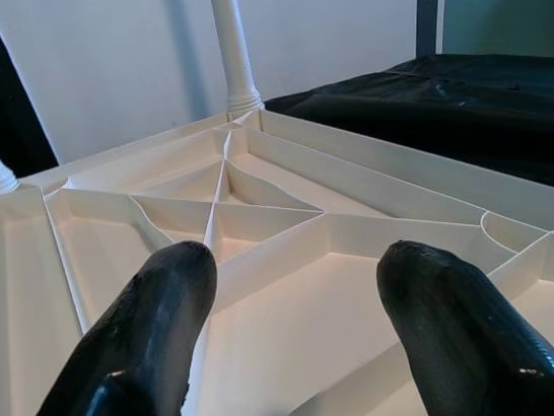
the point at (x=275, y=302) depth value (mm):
249
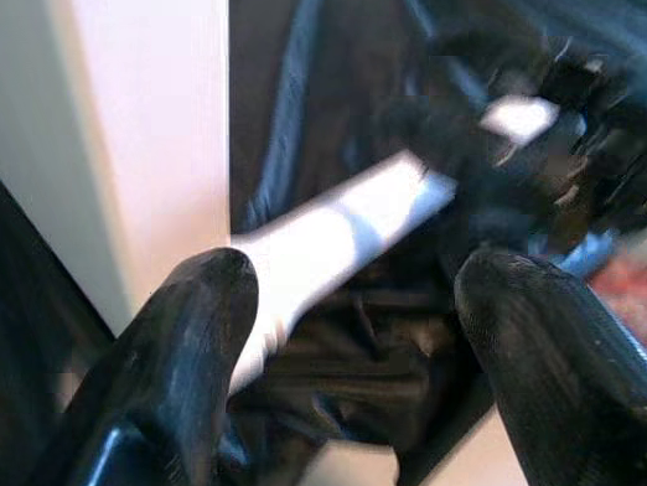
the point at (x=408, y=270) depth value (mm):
281
